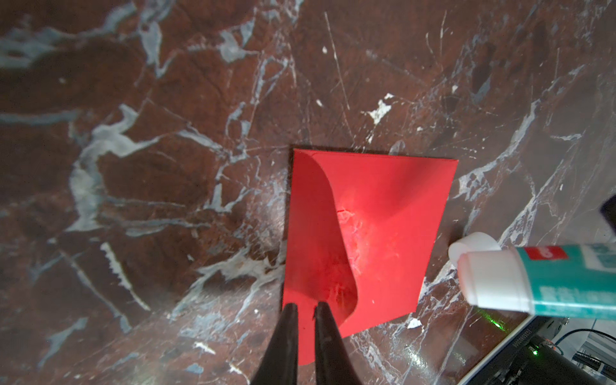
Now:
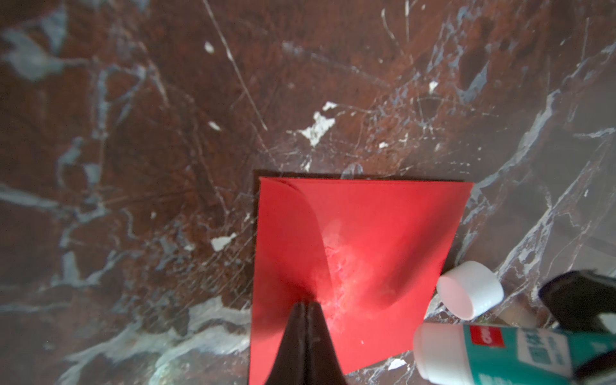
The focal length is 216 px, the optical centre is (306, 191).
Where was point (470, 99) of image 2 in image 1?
[478, 101]
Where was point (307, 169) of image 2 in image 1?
[370, 141]
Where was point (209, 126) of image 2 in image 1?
[316, 102]
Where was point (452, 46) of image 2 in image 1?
[468, 60]
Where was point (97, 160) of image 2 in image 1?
[249, 119]
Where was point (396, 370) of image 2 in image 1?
[413, 330]
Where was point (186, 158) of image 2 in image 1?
[299, 124]
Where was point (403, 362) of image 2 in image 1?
[419, 323]
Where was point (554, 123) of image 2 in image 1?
[536, 125]
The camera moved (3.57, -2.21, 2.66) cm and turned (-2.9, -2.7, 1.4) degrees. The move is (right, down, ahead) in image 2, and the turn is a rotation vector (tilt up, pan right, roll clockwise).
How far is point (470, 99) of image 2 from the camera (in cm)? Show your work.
Same point in image 1: (478, 101)
Lens distortion: small
Corrected for the turn = (478, 101) rotated by (2.9, 2.7, -1.4) degrees = (497, 79)
Disparity in x = 497 − 470 = 27 px
Pixels from centre = 497 − 306 = 191 px
Depth = (focal length × move right − pixels from centre × move ahead) ÷ disparity = (216 × 3.57 − 191 × 2.66) ÷ 27 = (771.12 − 508.06) ÷ 27 = 263.06 ÷ 27 = 9.7 cm
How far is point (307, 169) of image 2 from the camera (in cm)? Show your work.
Same point in image 1: (370, 141)
Lens distortion: small
Corrected for the turn = (370, 141) rotated by (2.9, 2.7, -1.4) degrees = (381, 127)
Disparity in x = 381 − 307 = 74 px
Pixels from centre = 381 − 306 = 75 px
Depth = (focal length × move right − pixels from centre × move ahead) ÷ disparity = (216 × 3.57 − 75 × 2.66) ÷ 74 = (771.12 − 199.5) ÷ 74 = 571.62 ÷ 74 = 7.7 cm
